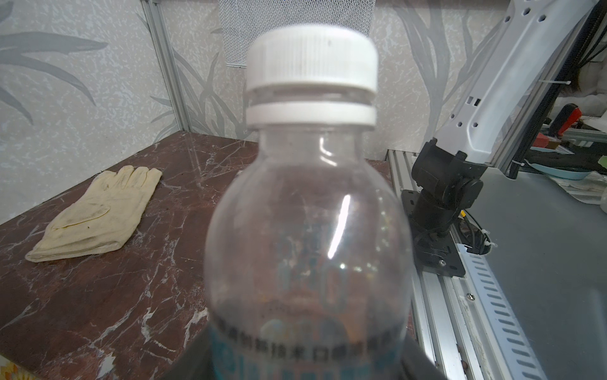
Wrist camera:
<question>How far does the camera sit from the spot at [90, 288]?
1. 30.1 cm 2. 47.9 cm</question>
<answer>1</answer>
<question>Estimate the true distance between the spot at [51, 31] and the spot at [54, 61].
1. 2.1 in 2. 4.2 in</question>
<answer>1</answer>
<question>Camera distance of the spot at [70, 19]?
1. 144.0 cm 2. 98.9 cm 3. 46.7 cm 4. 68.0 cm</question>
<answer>3</answer>
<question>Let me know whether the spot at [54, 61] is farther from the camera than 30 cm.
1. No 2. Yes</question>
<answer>2</answer>
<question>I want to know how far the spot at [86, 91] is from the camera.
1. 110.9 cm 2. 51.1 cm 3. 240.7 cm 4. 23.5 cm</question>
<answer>2</answer>
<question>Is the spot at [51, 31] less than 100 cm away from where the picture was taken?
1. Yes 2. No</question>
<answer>1</answer>
